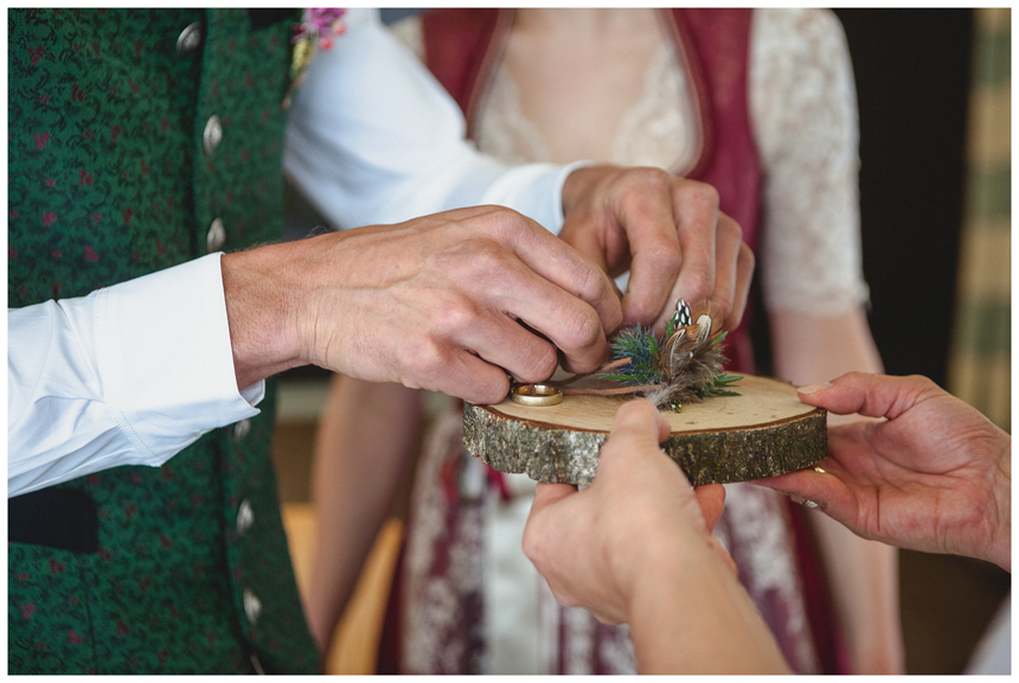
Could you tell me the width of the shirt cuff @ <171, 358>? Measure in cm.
7.9 cm
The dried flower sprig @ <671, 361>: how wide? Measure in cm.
5.0 cm
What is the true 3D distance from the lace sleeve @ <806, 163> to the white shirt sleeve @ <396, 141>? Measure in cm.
32.7 cm
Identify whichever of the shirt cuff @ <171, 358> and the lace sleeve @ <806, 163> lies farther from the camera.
the lace sleeve
